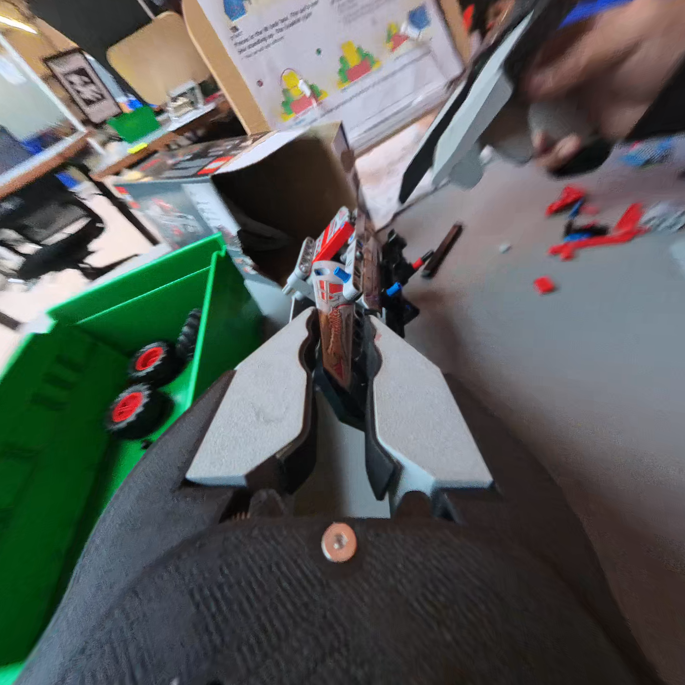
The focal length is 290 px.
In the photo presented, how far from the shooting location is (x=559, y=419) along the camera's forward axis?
0.18 meters

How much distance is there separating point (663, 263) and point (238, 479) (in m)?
0.33

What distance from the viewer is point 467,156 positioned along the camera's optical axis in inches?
9.29

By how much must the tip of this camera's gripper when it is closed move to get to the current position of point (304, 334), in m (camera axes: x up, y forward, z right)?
(-0.012, -0.040, -0.015)

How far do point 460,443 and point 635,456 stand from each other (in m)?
0.17

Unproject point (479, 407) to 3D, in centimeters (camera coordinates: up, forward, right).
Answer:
(-1.8, 8.1, 3.9)

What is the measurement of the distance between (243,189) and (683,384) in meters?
0.45

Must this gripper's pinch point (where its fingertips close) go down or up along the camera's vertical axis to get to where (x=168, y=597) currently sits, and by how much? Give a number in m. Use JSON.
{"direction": "down", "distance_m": 0.054}

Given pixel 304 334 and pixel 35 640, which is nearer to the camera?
pixel 304 334

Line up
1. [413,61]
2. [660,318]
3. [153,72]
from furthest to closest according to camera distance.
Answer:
[153,72]
[413,61]
[660,318]

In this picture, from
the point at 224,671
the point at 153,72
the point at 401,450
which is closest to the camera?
the point at 224,671

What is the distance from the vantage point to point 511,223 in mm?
303

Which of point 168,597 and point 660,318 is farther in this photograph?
point 660,318

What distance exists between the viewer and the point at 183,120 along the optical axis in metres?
1.32

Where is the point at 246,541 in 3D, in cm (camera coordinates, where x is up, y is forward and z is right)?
(-3.4, 5.0, -1.7)

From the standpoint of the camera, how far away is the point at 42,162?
124.4 cm

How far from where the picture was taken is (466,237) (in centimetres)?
31.4

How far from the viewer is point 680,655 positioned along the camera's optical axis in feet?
0.39

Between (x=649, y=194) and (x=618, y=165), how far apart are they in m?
0.06

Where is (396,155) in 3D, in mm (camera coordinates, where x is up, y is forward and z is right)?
(277, 426, 80)

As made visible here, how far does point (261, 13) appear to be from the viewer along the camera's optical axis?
330 millimetres

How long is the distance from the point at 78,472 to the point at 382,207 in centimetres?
44.1

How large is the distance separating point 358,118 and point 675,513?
0.47 m

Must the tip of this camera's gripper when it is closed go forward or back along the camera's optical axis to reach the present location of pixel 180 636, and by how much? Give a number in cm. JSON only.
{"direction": "back", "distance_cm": 11.2}

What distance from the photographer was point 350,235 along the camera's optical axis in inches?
6.65

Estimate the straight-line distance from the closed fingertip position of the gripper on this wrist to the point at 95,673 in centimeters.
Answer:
13.3

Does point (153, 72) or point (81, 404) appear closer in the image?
point (81, 404)
